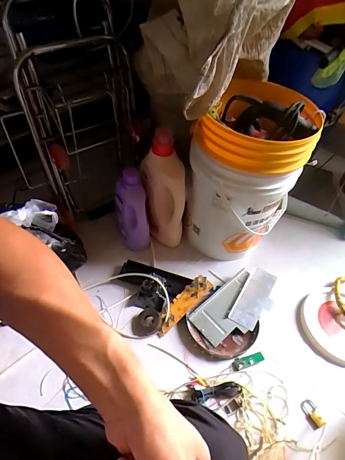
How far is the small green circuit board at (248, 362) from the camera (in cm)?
79.5
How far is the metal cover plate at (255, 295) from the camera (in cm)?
88.3
